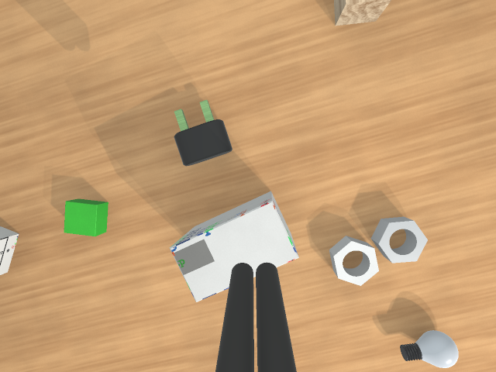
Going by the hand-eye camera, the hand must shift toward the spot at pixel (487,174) up.
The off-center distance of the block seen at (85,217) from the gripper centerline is 14.0 cm left.
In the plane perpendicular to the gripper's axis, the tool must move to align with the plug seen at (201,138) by 4.0 cm left and 6.5 cm up.
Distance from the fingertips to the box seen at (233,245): 5.2 cm.
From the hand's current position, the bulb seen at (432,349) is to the right.
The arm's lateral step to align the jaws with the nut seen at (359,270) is 8.7 cm right.
